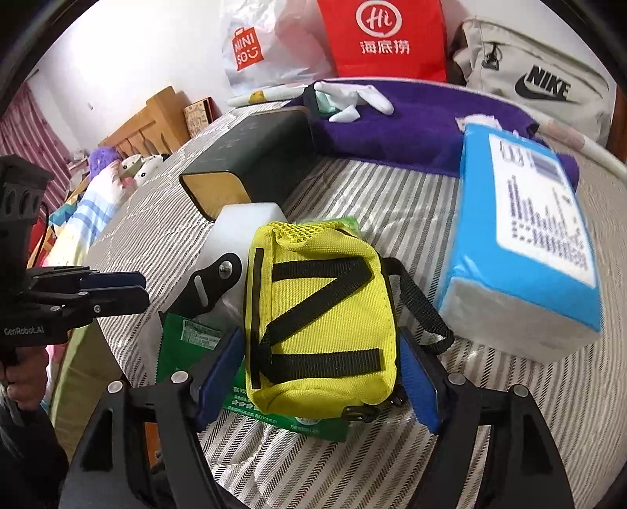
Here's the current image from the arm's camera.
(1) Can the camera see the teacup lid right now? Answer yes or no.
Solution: no
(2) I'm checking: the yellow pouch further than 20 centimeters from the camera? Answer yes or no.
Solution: no
